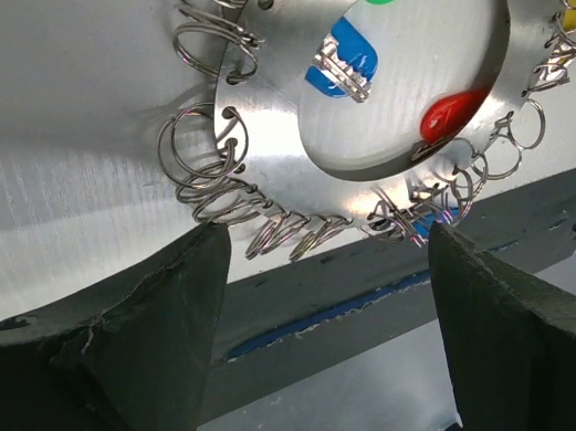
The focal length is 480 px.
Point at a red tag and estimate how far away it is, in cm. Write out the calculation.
Pixel: (450, 113)
Opposite edges: (422, 137), (478, 89)
Apparent size = √((478 − 422)² + (137 − 89)²) = 74 px
Physical size ≈ 3.1 cm
Depth = focal length × physical size / apparent size = 480 × 3.1 / 74 = 20.1 cm
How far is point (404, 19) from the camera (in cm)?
16.1
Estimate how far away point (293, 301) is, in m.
0.232
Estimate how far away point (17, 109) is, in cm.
11.2
